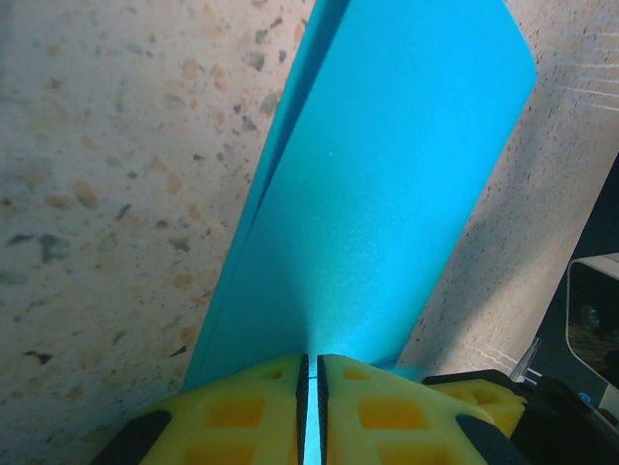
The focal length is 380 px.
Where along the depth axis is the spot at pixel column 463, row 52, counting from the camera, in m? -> Estimated at 0.097 meters.
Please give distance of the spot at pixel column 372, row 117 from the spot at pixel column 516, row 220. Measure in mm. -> That's roughly 169 millimeters.
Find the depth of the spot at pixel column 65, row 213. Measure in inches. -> 1.8 inches from the camera.
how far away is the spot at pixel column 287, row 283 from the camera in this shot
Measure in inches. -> Estimated at 3.1 inches.
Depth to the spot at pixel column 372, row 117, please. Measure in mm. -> 79 millimeters from the camera.
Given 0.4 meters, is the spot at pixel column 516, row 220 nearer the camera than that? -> Yes.
